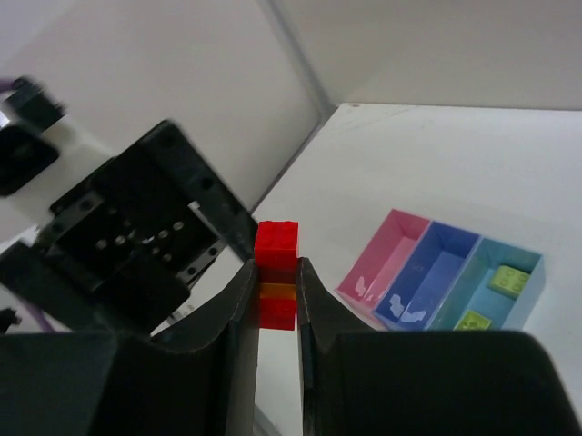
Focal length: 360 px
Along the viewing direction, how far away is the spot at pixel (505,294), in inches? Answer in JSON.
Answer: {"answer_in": 18.6}
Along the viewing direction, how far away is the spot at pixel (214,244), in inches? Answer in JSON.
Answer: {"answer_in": 10.0}
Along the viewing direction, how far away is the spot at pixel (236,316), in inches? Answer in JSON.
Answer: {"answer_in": 3.4}
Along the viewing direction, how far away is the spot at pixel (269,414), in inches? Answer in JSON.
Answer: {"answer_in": 22.1}
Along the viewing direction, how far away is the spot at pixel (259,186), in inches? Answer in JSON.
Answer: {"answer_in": 40.4}
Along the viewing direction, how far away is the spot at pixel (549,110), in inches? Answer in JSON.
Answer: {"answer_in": 24.3}
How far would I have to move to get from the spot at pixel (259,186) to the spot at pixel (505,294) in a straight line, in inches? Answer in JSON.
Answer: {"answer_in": 27.4}
